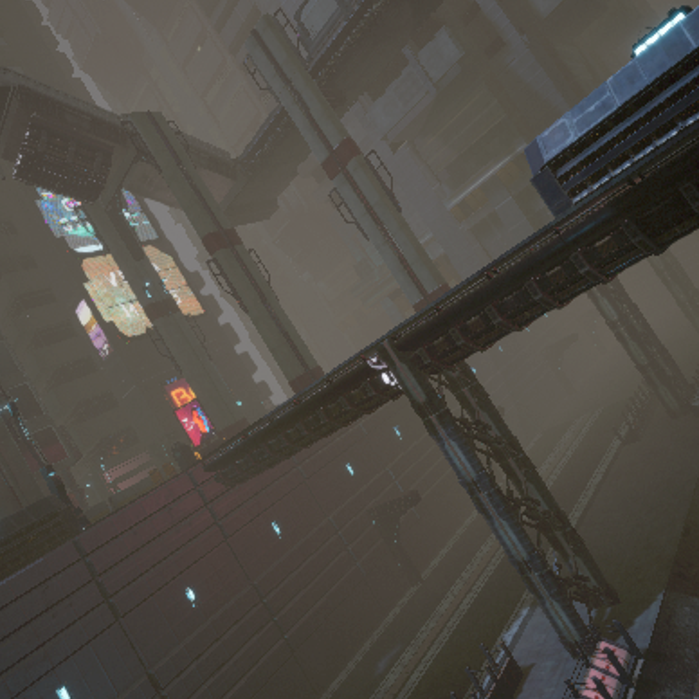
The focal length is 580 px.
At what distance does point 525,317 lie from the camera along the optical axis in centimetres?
1674

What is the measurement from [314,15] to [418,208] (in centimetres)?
1522

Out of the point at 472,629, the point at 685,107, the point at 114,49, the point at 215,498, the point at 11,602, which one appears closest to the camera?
the point at 685,107

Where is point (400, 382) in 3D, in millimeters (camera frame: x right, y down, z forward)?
(1672, 1162, 19907)

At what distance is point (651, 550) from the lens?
23.1m

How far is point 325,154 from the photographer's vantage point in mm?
30722

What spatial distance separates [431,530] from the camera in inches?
1415

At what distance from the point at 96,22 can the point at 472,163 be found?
57.6 meters

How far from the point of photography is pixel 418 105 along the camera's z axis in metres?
38.7

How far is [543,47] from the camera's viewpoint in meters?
38.9

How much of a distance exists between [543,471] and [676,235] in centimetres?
2751

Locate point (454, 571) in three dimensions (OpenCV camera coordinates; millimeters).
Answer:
(5516, 11955, 31292)

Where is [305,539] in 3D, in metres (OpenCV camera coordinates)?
(-2.36, 9.80, 29.32)

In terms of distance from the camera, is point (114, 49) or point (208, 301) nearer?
point (208, 301)

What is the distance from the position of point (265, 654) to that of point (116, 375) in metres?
22.5

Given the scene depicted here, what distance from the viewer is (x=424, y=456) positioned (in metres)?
38.4

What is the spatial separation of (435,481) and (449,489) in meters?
1.53

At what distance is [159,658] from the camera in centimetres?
2249

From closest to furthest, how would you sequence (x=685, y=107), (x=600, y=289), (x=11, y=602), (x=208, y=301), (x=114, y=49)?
(x=685, y=107) < (x=11, y=602) < (x=600, y=289) < (x=208, y=301) < (x=114, y=49)

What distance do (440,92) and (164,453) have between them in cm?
3004

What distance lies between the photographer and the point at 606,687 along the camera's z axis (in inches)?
655

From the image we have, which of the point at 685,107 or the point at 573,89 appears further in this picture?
the point at 573,89

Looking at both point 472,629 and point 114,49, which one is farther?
point 114,49
